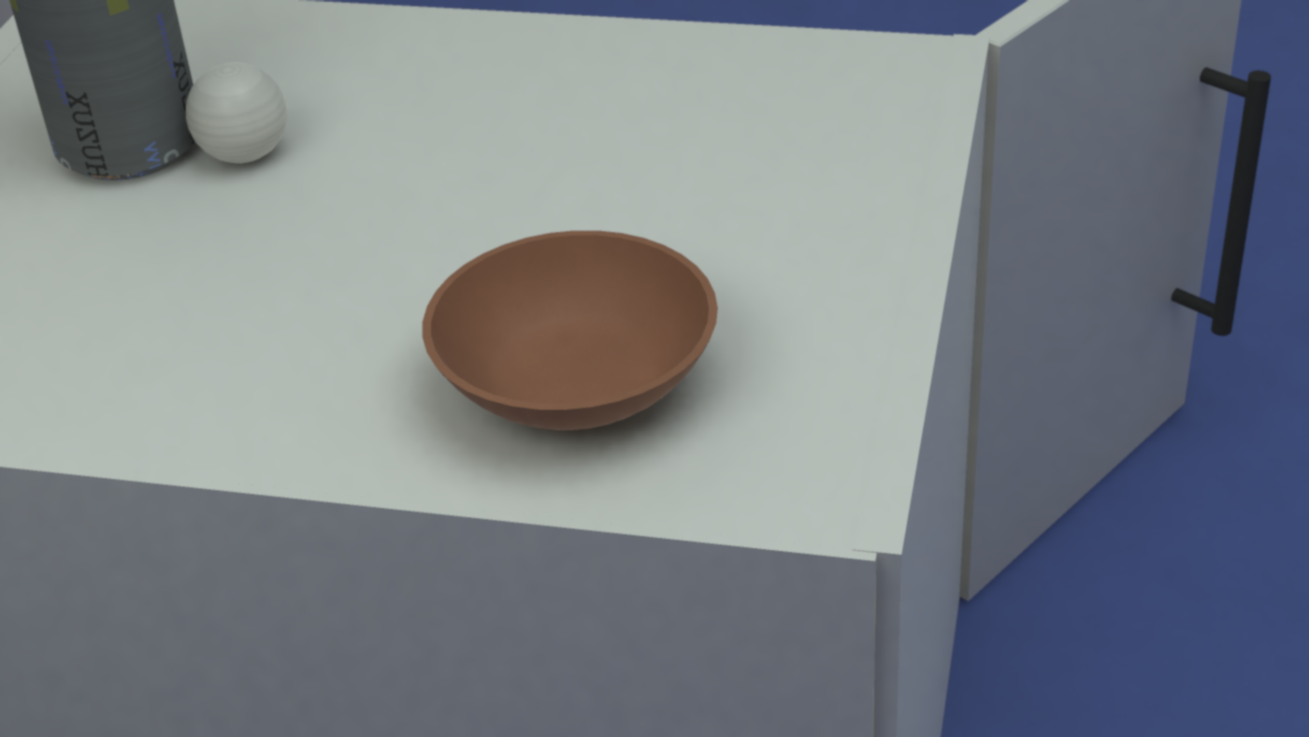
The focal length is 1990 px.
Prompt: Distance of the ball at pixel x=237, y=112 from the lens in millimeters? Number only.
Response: 775

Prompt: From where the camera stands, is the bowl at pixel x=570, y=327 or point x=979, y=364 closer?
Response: bowl at pixel x=570, y=327

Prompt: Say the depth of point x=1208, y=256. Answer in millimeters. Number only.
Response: 1280

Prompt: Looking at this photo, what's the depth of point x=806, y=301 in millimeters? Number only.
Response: 709

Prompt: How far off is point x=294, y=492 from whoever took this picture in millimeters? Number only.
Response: 644

